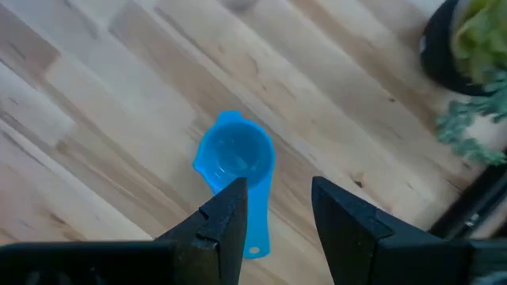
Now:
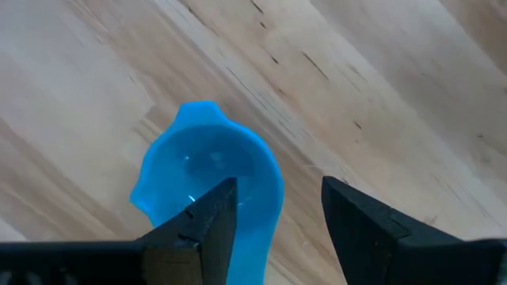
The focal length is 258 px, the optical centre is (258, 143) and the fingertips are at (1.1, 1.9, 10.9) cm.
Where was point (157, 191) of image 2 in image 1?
[206, 163]
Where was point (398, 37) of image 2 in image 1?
[329, 72]
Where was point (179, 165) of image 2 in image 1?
[218, 147]
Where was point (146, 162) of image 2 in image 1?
[201, 146]
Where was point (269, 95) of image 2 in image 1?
[262, 107]
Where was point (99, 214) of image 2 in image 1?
[162, 188]
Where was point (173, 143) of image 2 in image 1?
[216, 134]
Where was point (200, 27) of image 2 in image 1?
[222, 72]
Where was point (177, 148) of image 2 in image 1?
[218, 137]
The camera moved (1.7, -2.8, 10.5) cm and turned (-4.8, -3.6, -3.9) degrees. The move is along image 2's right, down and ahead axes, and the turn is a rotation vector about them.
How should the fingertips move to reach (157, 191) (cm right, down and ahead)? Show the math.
In image 1: (206, 163)
Lens distortion: small
Corrected for the turn = (206, 163) rotated by (4.8, 3.6, 3.9) degrees = (222, 138)
Disparity in x = 222 - 157 = 65 px
Pixels from centre = 222 - 258 = -36 px
Depth = (focal length × move right - pixels from centre × move ahead) / disparity = (258 × 1.7 - (-36) × 10.5) / 65 = (438.6 - (-378)) / 65 = 816.6 / 65 = 12.6 cm
Right of the camera = (x - centre x) × depth / focal length = (157 - 258) × 12.6 / 258 = -4.9 cm
Down from the camera = (y - centre y) × depth / focal length = (191 - 143) × 12.6 / 258 = 2.3 cm
Offset = (right, down, depth) - fingertips = (-4.9, 2.3, 12.6) - (1.1, 1.9, 10.9) = (-6.0, 0.4, 1.7) cm
Between the fingers? no
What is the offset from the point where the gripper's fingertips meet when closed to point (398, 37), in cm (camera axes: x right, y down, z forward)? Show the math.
In image 1: (329, 72)
Lens distortion: small
Corrected for the turn = (329, 72) rotated by (4.8, 3.6, 3.9) degrees = (355, 52)
Disparity in x = 355 - 398 = -43 px
Pixels from centre = 355 - 258 = 97 px
Depth = (focal length × move right - pixels from centre × move ahead) / disparity = (258 × 1.7 - 97 × 10.5) / (-43) = (438.6 - 1018.5) / (-43) = -579.9 / (-43) = 13.5 cm
Right of the camera = (x - centre x) × depth / focal length = (398 - 258) × 13.5 / 258 = 7.3 cm
Down from the camera = (y - centre y) × depth / focal length = (37 - 143) × 13.5 / 258 = -5.5 cm
Offset = (right, down, depth) - fingertips = (7.3, -5.5, 13.5) - (1.1, 1.9, 10.9) = (6.2, -7.4, 2.6) cm
Between the fingers? no
